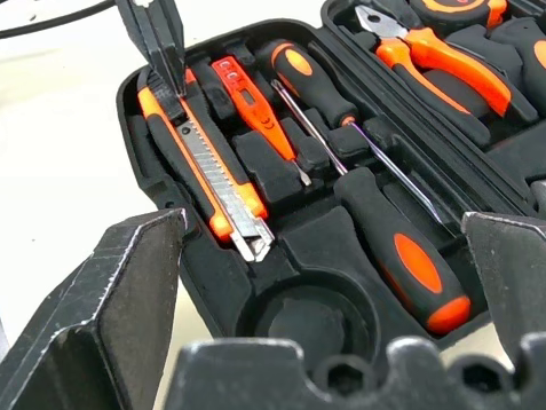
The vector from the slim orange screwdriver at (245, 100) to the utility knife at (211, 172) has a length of 6 centimeters.
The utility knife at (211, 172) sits 23 centimeters from the camera.
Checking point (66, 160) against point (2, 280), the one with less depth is point (2, 280).
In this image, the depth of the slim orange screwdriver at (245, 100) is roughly 27 centimeters.
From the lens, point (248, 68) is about 29 centimeters away.
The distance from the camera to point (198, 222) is 22 centimeters.
